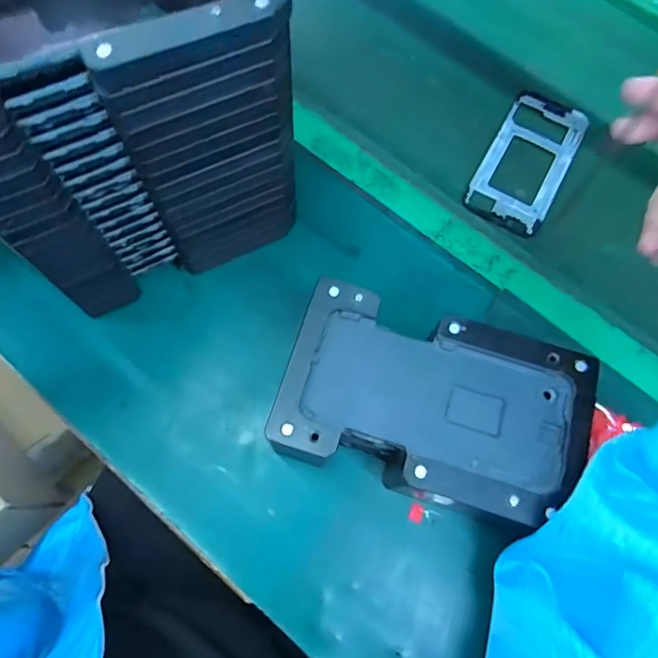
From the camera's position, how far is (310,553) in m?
0.35

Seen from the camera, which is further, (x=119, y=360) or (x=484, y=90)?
(x=484, y=90)

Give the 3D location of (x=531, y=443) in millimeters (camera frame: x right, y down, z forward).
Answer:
(124, 70, 301)

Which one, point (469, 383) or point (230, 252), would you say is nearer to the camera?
point (469, 383)

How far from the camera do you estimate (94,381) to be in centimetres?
38.6

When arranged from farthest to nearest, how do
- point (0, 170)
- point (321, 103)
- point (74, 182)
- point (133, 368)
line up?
point (321, 103) > point (133, 368) > point (74, 182) > point (0, 170)

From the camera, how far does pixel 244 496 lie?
35.8 cm

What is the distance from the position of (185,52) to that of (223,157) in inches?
3.05

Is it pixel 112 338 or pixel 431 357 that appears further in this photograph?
pixel 112 338

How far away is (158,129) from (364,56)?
1.205 feet

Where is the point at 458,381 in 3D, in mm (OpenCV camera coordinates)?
(82, 34, 312)

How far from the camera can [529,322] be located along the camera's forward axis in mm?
403

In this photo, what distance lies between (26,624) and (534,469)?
1.160ft

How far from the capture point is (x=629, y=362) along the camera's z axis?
0.39m

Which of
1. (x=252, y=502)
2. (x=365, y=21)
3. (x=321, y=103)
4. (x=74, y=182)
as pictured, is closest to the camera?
(x=74, y=182)

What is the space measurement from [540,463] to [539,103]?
0.38 m

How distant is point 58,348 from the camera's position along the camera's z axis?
0.39 metres

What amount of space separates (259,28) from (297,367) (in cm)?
18.3

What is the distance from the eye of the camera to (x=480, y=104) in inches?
20.21

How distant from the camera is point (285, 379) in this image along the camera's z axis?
30.2 centimetres

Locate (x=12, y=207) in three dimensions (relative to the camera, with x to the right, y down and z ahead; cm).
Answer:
(-16.8, -6.4, 26.0)

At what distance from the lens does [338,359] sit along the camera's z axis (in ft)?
1.03

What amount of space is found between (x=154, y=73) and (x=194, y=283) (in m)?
0.20
